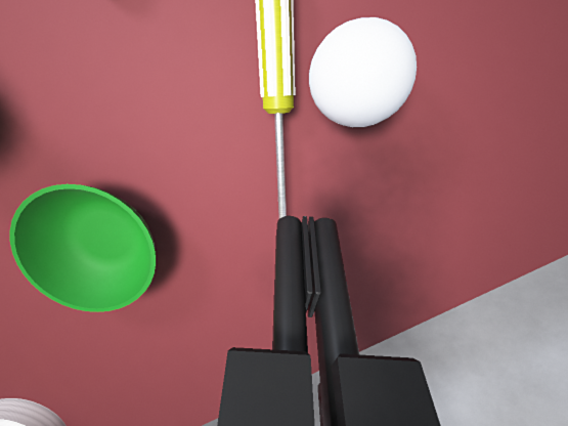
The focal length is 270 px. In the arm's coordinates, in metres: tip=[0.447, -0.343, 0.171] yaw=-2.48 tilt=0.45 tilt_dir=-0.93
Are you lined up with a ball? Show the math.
Ball: at (362, 72)
Spot straight below the gripper: (291, 175)
Gap right in the image: about 0.024 m
Gap up in the image: about 0.065 m
Image right, in the arm's axes = (cos(yaw), sin(yaw)) = (cos(-2.48), sin(-2.48)) = (-0.789, -0.614)
Image up, in the arm's axes = (-sin(yaw), cos(yaw)) = (0.614, -0.789)
Move = gap right * image right + gap up * image up = 0.024 * (-0.789, -0.614) + 0.065 * (0.614, -0.789) = (0.021, -0.066) m
Target = tip + move = (0.447, -0.343) + (0.021, -0.066) = (0.468, -0.409) m
Distance to move = sqrt(0.021^2 + (-0.066)^2) = 0.069 m
Lined up (within 0.02 m)? 0.069 >= 0.02, so no
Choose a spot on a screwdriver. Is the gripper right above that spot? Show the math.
Screwdriver: at (275, 51)
Spot straight below the gripper: (291, 175)
Gap right in the image: about -0.016 m
Gap up in the image: about 0.077 m
Image right, in the arm's axes = (cos(yaw), sin(yaw)) = (cos(-2.48), sin(-2.48)) = (-0.789, -0.614)
Image up, in the arm's axes = (-sin(yaw), cos(yaw)) = (0.614, -0.789)
Move = gap right * image right + gap up * image up = -0.016 * (-0.789, -0.614) + 0.077 * (0.614, -0.789) = (0.060, -0.051) m
Target = tip + move = (0.447, -0.343) + (0.060, -0.051) = (0.507, -0.394) m
Distance to move = sqrt(0.060^2 + (-0.051)^2) = 0.079 m
Lined up (within 0.02 m)? 0.079 >= 0.02, so no
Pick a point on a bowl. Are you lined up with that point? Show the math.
Bowl: at (83, 247)
Spot straight below the gripper: (291, 175)
Gap right in the image: about -0.153 m
Gap up in the image: about -0.063 m
Image right, in the arm's axes = (cos(yaw), sin(yaw)) = (cos(-2.48), sin(-2.48)) = (-0.789, -0.614)
Image up, in the arm's axes = (-sin(yaw), cos(yaw)) = (0.614, -0.789)
Move = gap right * image right + gap up * image up = -0.153 * (-0.789, -0.614) + (-0.063) * (0.614, -0.789) = (0.082, 0.144) m
Target = tip + move = (0.447, -0.343) + (0.082, 0.144) = (0.529, -0.199) m
Distance to move = sqrt(0.082^2 + 0.144^2) = 0.166 m
Lined up (within 0.02 m)? 0.166 >= 0.02, so no
